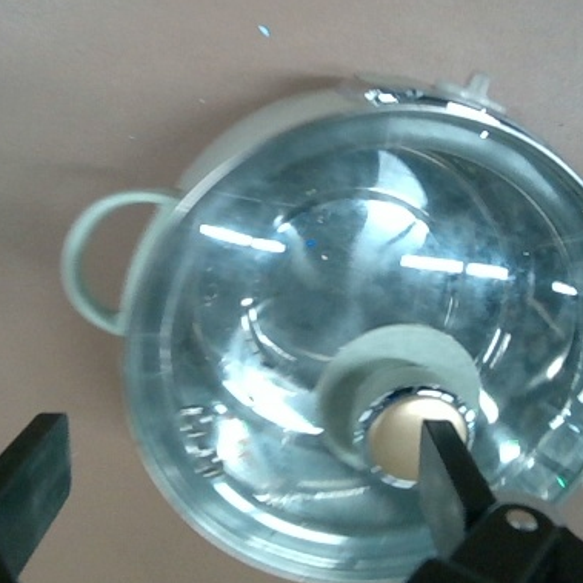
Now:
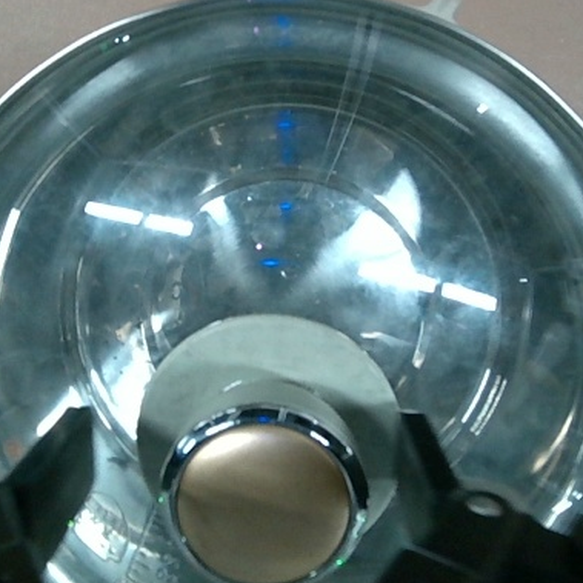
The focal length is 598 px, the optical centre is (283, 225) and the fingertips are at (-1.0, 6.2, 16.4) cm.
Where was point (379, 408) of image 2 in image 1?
[466, 373]
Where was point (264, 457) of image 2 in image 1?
[420, 414]
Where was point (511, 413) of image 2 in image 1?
[518, 351]
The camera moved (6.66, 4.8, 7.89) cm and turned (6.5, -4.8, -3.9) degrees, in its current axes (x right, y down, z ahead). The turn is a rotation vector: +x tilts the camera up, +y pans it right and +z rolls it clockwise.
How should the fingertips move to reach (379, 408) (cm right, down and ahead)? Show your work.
Match in image 1: (466, 373)
Lens distortion: small
Corrected for the turn = (466, 373) rotated by (-6.5, 4.8, 3.9) degrees = (517, 468)
Shift in x = 517 - 379 = 138 px
Pixels from centre = 517 - 283 = 234 px
Depth = (focal length * move right - pixels from centre * move ahead) / shift = (598 * 6.66 - 234 * 7.89) / 138 = (3982.68 - 1846.26) / 138 = 2136.42 / 138 = 15.5 cm
Right of the camera = (x - centre x) * depth / focal length = (379 - 283) * 15.5 / 598 = 2.5 cm
Down from the camera = (y - centre y) * depth / focal length = (408 - 225) * 15.5 / 598 = 4.7 cm
Offset = (right, down, depth) - fingertips = (2.5, 4.7, 15.5) - (-1.0, 6.2, 16.4) = (3.5, -1.5, -0.9) cm
Would closing now pinch that exact spot? maybe
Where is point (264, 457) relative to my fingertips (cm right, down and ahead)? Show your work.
Match in image 1: (420, 414)
Lens distortion: small
Corrected for the turn = (420, 414) rotated by (-6.5, 4.8, 3.9) degrees = (465, 509)
Shift in x = 465 - 264 = 201 px
Pixels from centre = 465 - 283 = 182 px
Depth = (focal length * move right - pixels from centre * move ahead) / shift = (598 * 6.66 - 182 * 7.89) / 201 = (3982.68 - 1435.98) / 201 = 2546.7 / 201 = 12.7 cm
Right of the camera = (x - centre x) * depth / focal length = (264 - 283) * 12.7 / 598 = -0.4 cm
Down from the camera = (y - centre y) * depth / focal length = (457 - 225) * 12.7 / 598 = 4.9 cm
Offset = (right, down, depth) - fingertips = (-0.4, 4.9, 12.7) - (-1.0, 6.2, 16.4) = (0.6, -1.3, -3.7) cm
Would closing now pinch that exact spot? maybe
